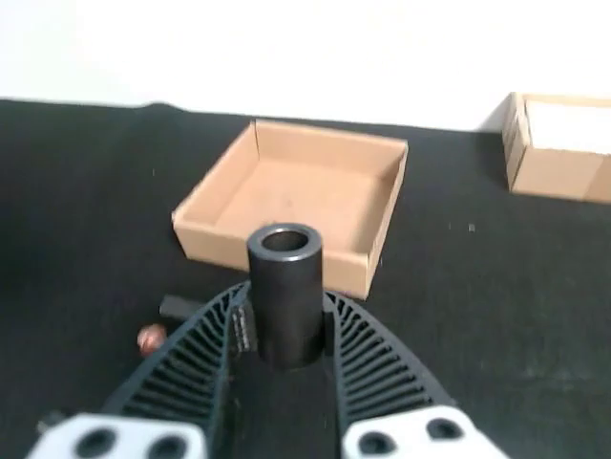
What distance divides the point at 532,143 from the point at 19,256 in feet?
1.517

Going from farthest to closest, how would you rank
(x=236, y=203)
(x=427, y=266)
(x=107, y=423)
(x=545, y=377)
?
(x=236, y=203)
(x=427, y=266)
(x=545, y=377)
(x=107, y=423)

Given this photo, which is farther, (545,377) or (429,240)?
(429,240)

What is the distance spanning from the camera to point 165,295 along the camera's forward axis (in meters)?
0.349

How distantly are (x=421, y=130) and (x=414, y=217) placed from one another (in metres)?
0.149

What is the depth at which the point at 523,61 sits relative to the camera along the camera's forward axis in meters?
0.421

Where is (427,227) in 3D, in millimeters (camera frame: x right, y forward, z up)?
(112, 384, -3)

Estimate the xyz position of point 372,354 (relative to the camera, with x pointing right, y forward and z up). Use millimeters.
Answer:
(16, 99, -30)

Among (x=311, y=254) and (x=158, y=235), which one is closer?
(x=311, y=254)

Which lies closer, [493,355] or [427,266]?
[493,355]

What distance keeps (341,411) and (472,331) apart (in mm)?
249

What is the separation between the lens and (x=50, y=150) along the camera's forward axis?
0.524m

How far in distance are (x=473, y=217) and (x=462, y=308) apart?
0.340ft

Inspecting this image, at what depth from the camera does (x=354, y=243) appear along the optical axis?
14.34 inches

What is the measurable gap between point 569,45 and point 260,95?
31.3cm

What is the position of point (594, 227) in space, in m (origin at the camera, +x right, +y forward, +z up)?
(0.247, 0.367, -0.003)

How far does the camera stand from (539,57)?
41.6 centimetres

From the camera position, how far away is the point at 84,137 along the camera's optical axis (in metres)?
0.537

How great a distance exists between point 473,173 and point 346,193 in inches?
5.20

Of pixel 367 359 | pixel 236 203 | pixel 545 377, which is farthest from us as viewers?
pixel 236 203

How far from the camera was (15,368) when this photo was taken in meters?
0.308

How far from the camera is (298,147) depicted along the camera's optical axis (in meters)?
0.434

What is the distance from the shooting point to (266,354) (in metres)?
0.121
